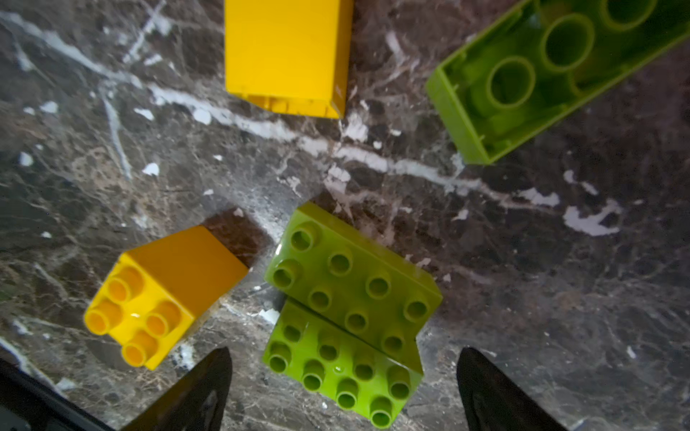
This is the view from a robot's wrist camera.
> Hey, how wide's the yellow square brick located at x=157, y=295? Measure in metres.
about 0.032 metres
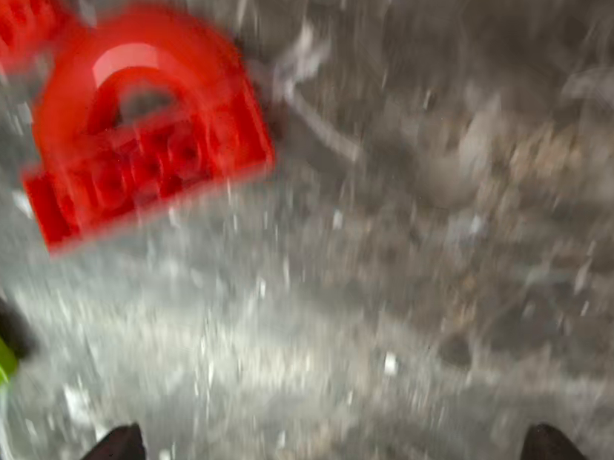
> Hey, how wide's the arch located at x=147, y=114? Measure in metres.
about 0.087 metres
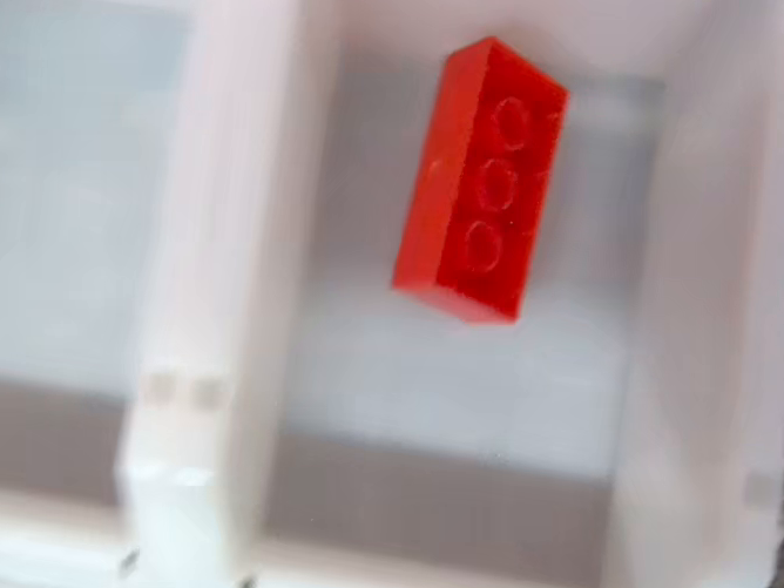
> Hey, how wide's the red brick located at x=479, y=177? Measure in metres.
about 0.035 metres
